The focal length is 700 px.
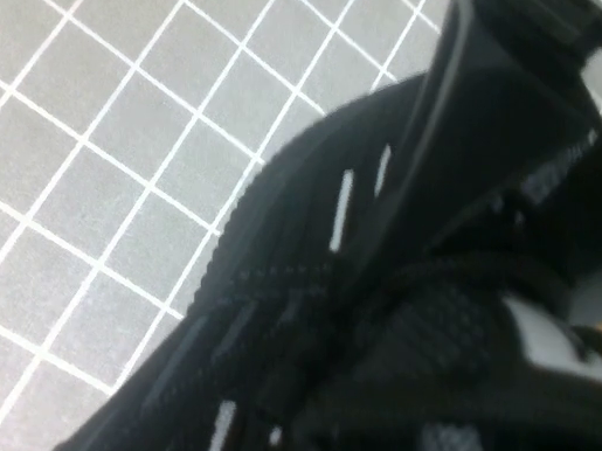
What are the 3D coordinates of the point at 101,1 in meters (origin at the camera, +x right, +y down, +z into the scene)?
(-0.102, -0.114, 0.360)

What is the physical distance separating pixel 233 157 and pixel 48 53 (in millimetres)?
105

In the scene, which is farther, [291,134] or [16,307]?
[291,134]

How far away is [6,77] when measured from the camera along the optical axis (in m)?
0.334

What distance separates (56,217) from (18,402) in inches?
3.44

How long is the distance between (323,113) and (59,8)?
153 mm

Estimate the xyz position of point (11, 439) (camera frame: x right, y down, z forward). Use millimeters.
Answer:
(-131, 97, 314)

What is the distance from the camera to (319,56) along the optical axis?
0.417 metres

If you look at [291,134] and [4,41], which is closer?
[4,41]

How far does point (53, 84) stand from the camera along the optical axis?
0.343 meters

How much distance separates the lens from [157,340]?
0.349 m

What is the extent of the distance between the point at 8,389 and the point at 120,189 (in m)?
0.108

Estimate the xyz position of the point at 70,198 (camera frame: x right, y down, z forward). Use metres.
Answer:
(-0.112, -0.013, 0.340)

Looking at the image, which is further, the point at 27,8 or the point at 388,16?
the point at 388,16

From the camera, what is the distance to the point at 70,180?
0.341 metres

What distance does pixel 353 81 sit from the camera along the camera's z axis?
0.426 metres

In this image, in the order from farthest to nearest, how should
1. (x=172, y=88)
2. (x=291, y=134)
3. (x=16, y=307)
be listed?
1. (x=291, y=134)
2. (x=172, y=88)
3. (x=16, y=307)

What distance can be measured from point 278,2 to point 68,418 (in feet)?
0.829

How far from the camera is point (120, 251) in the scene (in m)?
0.347

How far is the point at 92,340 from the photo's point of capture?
336mm

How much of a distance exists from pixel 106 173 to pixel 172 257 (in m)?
0.053

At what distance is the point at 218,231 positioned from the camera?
372 mm

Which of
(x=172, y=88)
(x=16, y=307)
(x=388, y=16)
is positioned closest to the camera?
(x=16, y=307)
